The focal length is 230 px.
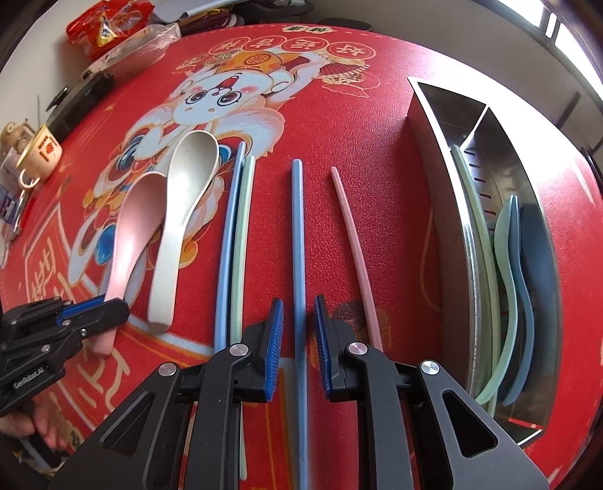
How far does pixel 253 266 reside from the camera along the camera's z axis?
139 millimetres

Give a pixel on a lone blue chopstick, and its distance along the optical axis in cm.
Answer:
(298, 233), 13.8 cm

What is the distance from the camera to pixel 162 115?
21.1 centimetres

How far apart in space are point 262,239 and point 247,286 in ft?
0.100

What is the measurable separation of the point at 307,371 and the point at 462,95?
0.256 metres

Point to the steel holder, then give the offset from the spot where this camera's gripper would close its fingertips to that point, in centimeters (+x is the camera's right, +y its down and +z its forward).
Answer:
(433, 150), offset (9.2, -10.5, -0.1)

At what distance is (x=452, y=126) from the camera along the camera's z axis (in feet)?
0.558

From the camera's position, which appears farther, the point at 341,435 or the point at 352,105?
the point at 352,105

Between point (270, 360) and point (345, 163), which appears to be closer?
point (270, 360)

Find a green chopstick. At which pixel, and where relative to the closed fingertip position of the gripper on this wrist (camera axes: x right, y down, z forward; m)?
(244,225), offset (-0.034, -0.052, 0.013)

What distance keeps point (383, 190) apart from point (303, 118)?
0.096 metres

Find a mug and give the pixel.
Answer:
(39,150)

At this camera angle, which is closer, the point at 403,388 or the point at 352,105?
the point at 403,388

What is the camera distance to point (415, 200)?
0.478ft

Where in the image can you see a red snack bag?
(109, 22)

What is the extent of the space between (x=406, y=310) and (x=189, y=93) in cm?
32.4

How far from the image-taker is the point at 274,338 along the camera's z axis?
90mm

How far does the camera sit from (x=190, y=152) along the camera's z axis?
0.151 m

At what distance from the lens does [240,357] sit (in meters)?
0.074

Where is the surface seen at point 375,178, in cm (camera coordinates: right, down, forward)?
(5.6, -5.1, 15.4)

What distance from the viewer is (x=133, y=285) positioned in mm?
141

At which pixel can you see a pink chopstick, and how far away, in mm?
[354, 241], 134 mm

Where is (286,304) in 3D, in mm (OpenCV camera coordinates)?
(-6, 31, 129)
